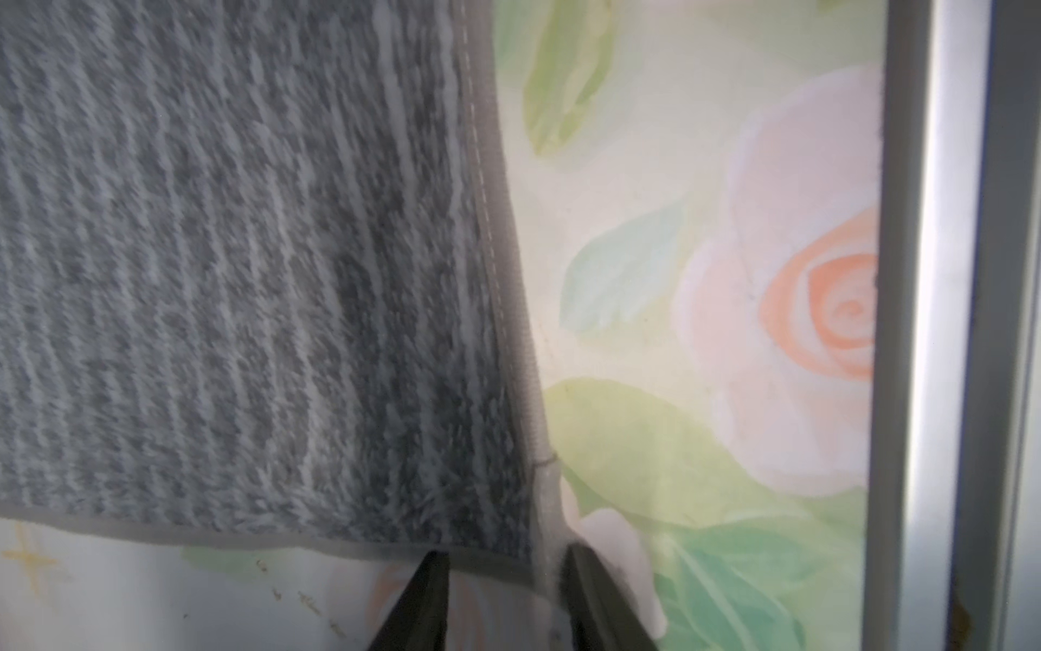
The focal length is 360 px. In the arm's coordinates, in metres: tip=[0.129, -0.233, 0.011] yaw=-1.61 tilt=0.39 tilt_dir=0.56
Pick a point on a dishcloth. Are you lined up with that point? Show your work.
Dishcloth: pixel (282, 283)
Going straight down, the gripper lands at: (513, 545)
Offset right in the picture ≈ -0.057 m
Offset up in the picture ≈ 0.064 m
Picture right, in the arm's axes = (cos(yaw), sin(yaw)) = (cos(-1.61), sin(-1.61)) = (-0.039, -0.999)
Picture up, in the arm's axes = (-sin(yaw), cos(yaw)) = (0.999, -0.039)
Move = offset right × picture right + offset up × picture up = -0.057 × (-0.039, -0.999) + 0.064 × (0.999, -0.039) = (0.066, 0.054) m
Goal = tip + move = (0.129, -0.233) + (0.066, 0.054) = (0.195, -0.179) m
Distance to move = √(0.066² + 0.054²) = 0.085 m
Lined up (within 0.02 m)? 0.085 ≥ 0.02, so no
